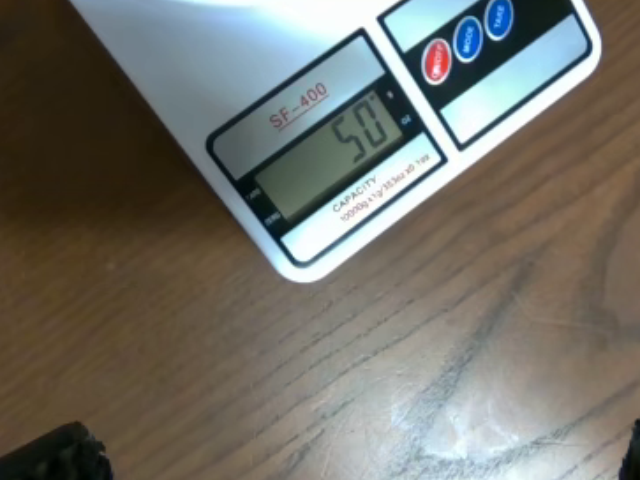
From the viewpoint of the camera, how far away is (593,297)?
0.756ft

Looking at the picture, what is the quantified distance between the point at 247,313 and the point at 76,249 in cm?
6.5

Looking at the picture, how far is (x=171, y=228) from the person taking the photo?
216 mm

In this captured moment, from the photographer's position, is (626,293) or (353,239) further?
(626,293)

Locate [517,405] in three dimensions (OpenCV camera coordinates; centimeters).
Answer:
(8.2, 6.8, 22.8)

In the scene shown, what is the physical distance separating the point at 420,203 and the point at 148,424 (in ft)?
0.433

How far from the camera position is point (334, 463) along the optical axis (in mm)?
221

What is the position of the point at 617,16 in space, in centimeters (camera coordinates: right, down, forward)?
(12.4, -9.3, 23.1)

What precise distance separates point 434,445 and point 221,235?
11.8cm

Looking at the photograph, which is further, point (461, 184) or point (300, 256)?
point (461, 184)

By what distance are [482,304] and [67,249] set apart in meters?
0.158

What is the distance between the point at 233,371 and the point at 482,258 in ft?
0.350

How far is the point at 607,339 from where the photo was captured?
0.231 metres

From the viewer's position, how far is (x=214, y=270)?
217mm

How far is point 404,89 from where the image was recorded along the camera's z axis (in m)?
0.203

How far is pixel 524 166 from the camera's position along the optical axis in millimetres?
227

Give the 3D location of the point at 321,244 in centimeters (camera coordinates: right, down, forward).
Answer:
(0.1, 0.2, 20.4)

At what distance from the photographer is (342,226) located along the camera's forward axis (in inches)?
8.05

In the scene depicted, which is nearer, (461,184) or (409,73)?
(409,73)

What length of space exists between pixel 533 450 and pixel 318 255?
12.4 cm

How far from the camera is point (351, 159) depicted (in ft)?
0.665
